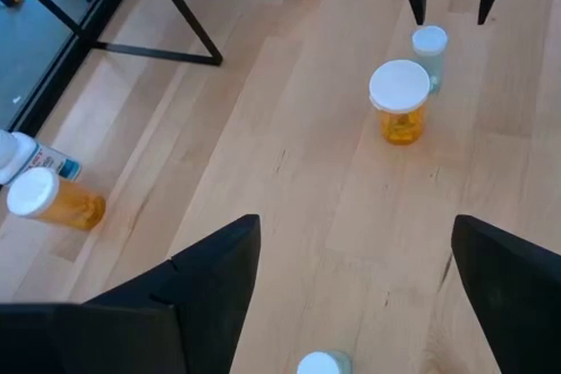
Pointing the fingers straight at the white cap seen at column 400, row 78 calls for a shift of 4.9 cm right and 2.8 cm up.
Centering the tool tip on the white bottle seen at column 2, row 153 calls for a sideways translation of 30.0 cm left.
